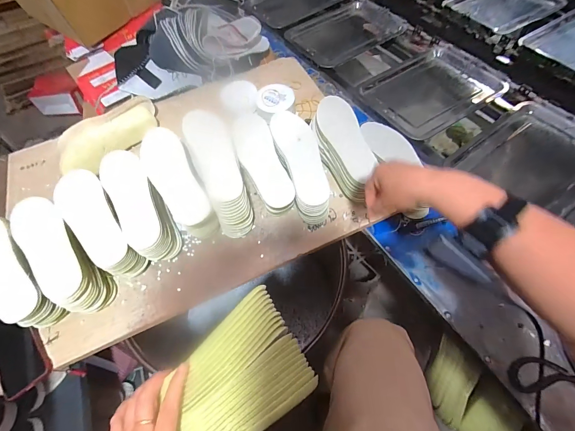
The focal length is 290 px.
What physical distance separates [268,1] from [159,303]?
1.33m

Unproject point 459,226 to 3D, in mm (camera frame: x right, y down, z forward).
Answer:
(199, 13, 336)

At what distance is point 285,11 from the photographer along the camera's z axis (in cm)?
120.6

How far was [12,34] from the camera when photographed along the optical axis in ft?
5.74

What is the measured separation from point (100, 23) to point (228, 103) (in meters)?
0.80

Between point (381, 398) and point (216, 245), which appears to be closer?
point (381, 398)

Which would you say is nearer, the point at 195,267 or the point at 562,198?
the point at 195,267

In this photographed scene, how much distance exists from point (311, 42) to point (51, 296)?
1464mm

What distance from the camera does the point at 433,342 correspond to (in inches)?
40.70

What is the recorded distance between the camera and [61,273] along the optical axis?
0.50 metres

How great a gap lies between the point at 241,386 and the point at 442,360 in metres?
0.93

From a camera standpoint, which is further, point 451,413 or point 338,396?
point 451,413

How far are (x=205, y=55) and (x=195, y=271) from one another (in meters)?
0.62

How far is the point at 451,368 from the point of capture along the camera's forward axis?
986mm

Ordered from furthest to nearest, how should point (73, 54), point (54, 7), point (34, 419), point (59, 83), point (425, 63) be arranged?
point (59, 83) > point (73, 54) > point (54, 7) > point (425, 63) > point (34, 419)

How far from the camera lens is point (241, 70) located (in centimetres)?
85.1

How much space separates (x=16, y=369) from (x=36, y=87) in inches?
76.97

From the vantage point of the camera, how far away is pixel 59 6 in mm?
997

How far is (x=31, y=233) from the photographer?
525mm

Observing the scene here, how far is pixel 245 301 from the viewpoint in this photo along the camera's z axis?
401 millimetres

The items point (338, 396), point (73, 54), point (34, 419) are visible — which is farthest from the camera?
point (73, 54)

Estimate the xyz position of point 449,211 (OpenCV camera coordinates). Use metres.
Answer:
(0.189, -0.005, 0.340)

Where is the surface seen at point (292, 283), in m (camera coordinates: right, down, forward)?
(0.016, 0.242, 1.014)
